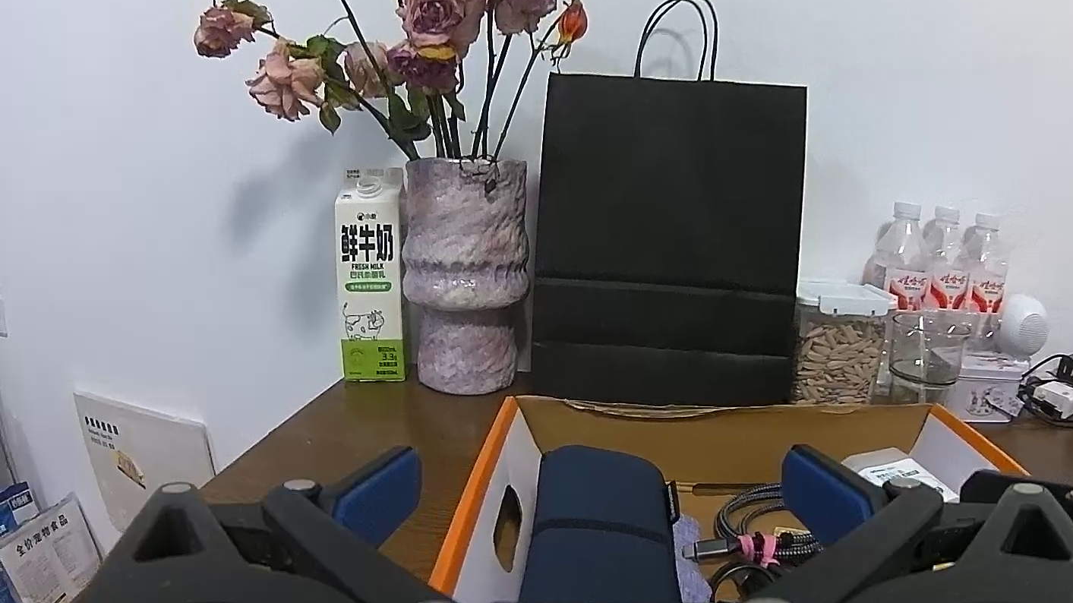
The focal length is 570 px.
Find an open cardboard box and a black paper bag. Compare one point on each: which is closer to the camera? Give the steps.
Open cardboard box: at (475, 500), depth ≈ 26.0 cm
Black paper bag: at (669, 242), depth ≈ 53.1 cm
Compare the depths: 26.0 < 53.1
Answer: open cardboard box
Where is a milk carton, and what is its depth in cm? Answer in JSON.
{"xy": [370, 279], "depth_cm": 56.9}
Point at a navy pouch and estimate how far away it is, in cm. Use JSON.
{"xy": [599, 531], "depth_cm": 25.0}
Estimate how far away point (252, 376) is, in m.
0.718
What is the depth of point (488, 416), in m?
0.526
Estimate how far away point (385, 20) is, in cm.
59.9
